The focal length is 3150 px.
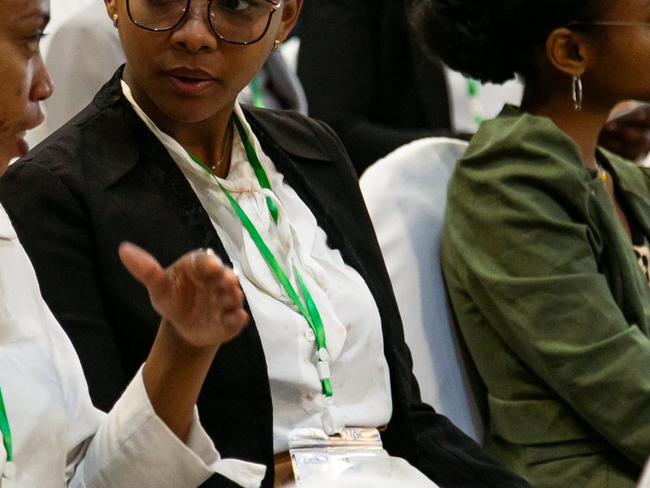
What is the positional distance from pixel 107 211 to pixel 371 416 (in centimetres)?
54

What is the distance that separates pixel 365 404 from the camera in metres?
4.57

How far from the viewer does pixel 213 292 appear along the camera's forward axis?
3.50 m

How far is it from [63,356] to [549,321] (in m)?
1.38

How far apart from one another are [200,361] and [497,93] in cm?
390

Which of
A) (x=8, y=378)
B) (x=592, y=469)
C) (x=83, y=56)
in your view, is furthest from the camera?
(x=83, y=56)

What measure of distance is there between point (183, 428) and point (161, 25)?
0.99 meters

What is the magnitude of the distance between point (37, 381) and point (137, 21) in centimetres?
113

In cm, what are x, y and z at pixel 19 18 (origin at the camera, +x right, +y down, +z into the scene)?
(-35, -26, 361)

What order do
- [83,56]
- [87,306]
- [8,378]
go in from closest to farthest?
[8,378]
[87,306]
[83,56]

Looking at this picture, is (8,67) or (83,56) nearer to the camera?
(8,67)

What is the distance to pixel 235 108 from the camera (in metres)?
4.85

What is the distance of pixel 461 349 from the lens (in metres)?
5.30

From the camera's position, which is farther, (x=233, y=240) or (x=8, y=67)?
(x=233, y=240)

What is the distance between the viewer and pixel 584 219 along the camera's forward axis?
5.13 m

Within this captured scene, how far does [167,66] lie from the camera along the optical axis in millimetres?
4553

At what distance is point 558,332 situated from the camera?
494 centimetres

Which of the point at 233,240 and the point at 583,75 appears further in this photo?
the point at 583,75

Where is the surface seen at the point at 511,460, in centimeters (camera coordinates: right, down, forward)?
(30, 35, 509)

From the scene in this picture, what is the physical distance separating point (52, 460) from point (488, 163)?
70.7 inches

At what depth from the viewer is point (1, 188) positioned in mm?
4430

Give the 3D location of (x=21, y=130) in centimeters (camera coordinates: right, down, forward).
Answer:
(-35, -13, 365)

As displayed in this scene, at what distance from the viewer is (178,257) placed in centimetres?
431
